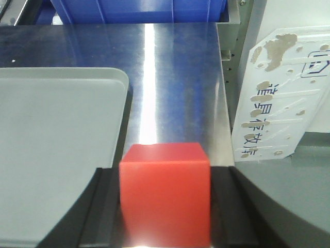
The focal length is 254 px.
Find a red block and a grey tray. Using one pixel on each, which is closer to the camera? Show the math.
Red block: at (165, 201), depth ≈ 9.4 cm
Grey tray: at (62, 74), depth ≈ 38.7 cm
Comparison: 9.4 < 38.7
Closer: red block
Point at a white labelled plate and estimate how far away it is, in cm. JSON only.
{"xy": [278, 98], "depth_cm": 87.4}
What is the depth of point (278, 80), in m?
0.813
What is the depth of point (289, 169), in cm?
110.9
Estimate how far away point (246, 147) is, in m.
1.074
